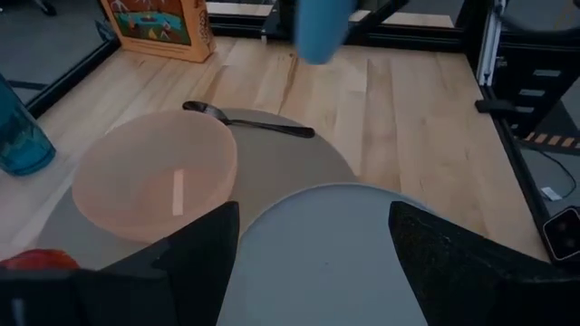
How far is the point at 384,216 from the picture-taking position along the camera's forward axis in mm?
341

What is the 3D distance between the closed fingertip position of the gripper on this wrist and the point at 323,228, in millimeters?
232

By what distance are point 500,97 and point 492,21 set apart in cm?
19.4

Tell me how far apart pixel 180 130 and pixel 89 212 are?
0.15 meters

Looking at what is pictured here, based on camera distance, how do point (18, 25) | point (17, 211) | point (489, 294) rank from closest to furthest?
point (489, 294), point (17, 211), point (18, 25)

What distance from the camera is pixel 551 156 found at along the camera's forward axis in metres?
1.61

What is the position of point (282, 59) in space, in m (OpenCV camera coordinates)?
(-0.020, -0.218, 0.600)

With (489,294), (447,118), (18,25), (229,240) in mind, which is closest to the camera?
(489,294)

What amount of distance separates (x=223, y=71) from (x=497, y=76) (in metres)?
0.57

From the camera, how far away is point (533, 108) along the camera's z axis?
0.65 m

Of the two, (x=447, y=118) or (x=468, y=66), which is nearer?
(x=447, y=118)

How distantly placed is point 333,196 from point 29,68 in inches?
115.66

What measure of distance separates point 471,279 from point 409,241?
0.086ft

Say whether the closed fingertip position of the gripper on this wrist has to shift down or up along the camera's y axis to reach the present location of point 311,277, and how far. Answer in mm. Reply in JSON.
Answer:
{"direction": "down", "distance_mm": 95}

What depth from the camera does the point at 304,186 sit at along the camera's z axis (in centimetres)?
37.7

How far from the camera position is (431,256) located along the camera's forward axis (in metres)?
0.08

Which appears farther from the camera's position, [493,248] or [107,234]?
[107,234]

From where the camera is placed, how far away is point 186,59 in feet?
1.95

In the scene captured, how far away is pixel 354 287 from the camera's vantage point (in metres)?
0.29

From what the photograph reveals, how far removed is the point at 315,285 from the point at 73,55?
9.664 ft

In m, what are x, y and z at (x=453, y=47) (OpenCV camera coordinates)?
(0.338, -0.247, 0.609)

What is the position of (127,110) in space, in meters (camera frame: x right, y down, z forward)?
(-0.280, -0.094, 0.495)

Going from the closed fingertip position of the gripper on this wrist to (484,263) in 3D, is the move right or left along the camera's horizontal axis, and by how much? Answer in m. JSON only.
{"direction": "right", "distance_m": 0.031}

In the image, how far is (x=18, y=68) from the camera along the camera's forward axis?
2.26 m

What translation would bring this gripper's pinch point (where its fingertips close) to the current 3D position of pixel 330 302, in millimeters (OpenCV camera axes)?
(27, 113, 171)

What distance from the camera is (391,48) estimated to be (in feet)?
2.05

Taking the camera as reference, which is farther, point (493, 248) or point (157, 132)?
point (157, 132)
